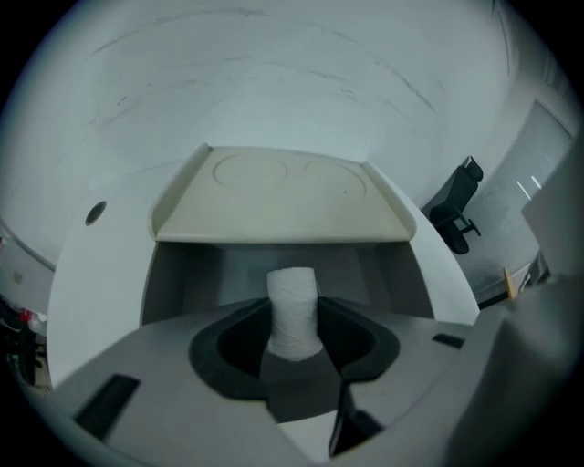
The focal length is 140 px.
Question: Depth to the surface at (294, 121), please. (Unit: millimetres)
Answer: around 239 mm

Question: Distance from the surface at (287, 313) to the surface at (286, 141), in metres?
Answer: around 0.315 m

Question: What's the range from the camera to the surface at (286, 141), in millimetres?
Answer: around 269 mm

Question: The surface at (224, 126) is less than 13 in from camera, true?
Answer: yes

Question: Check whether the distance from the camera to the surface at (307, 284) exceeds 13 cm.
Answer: no

